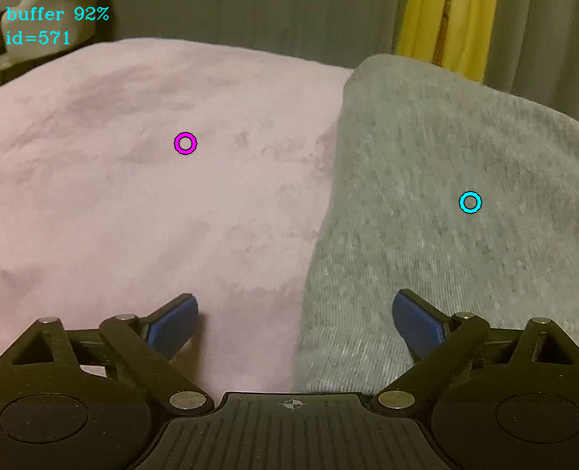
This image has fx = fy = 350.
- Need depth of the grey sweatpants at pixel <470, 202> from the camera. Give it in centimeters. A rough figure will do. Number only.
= 17
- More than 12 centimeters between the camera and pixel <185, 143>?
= yes
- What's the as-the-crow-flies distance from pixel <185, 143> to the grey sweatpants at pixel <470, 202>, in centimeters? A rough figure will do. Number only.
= 22
